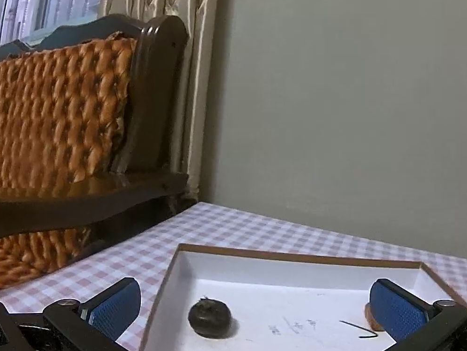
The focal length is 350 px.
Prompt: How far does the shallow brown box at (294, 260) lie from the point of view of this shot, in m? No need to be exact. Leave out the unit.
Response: 0.43

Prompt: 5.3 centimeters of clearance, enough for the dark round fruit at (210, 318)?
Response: Yep

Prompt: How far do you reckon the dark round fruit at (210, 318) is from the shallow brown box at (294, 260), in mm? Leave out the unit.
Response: 151

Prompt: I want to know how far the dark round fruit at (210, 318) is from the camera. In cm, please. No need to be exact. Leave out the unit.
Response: 31

